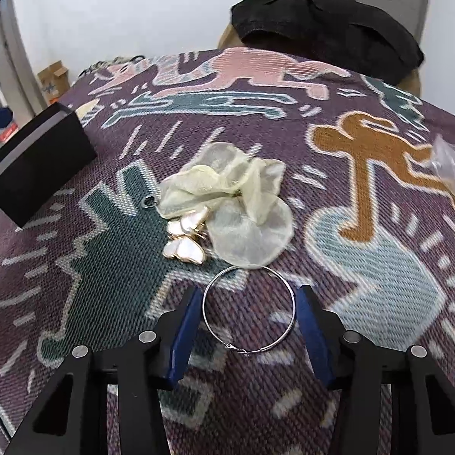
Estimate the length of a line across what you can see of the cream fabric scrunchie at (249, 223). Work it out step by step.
Physical span ≈ 6.0 cm
Edges: (209, 234), (262, 159)
Apparent span = √((262 − 209)² + (234 − 159)²) = 92 px
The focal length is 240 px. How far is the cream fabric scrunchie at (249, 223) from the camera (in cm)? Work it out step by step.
Distance from the camera = focal length × physical span ÷ apparent span = 240 × 6.0 ÷ 92 = 15.7 cm
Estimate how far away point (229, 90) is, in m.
0.264
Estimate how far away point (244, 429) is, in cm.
8.6
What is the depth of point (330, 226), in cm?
15.0
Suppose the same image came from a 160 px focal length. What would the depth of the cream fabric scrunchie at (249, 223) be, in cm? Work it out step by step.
Distance from the camera = focal length × physical span ÷ apparent span = 160 × 6.0 ÷ 92 = 10.4 cm
